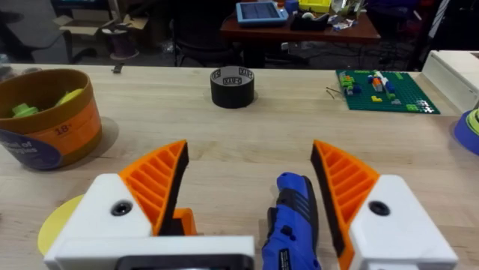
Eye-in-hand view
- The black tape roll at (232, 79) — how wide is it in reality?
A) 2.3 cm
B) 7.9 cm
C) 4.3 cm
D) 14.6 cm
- B)
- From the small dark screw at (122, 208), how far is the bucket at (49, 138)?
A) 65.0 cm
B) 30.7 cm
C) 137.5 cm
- B)
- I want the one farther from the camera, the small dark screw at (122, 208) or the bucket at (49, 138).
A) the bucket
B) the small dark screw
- A)
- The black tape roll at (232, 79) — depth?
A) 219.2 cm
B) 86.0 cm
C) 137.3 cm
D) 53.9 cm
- D)
